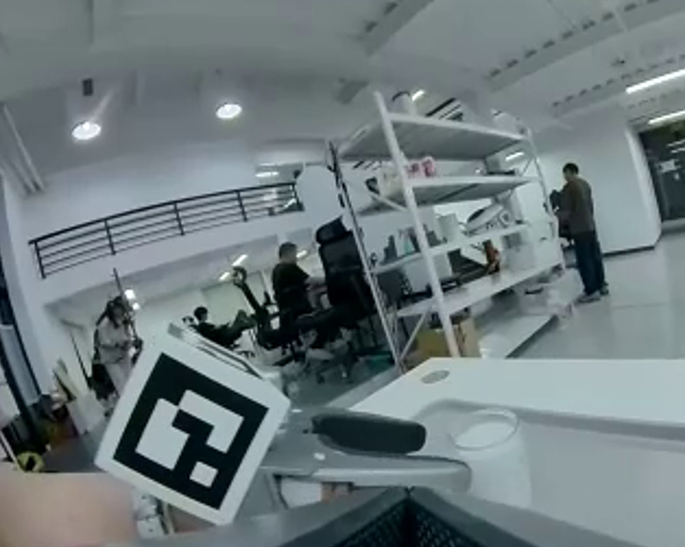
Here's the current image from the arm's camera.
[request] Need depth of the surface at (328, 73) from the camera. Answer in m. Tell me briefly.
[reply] From the lens, the surface at (328, 73) is about 2.384 metres away.
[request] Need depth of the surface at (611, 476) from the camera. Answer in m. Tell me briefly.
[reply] From the lens, the surface at (611, 476) is about 0.145 metres away.
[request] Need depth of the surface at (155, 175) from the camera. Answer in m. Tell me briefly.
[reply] From the lens, the surface at (155, 175) is about 6.193 metres away.
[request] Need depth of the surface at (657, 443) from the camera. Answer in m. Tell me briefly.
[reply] From the lens, the surface at (657, 443) is about 0.146 metres away.
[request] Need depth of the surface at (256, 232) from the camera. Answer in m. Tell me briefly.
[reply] From the lens, the surface at (256, 232) is about 7.149 metres away.
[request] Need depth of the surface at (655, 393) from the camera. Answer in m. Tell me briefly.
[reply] From the lens, the surface at (655, 393) is about 0.210 metres away.
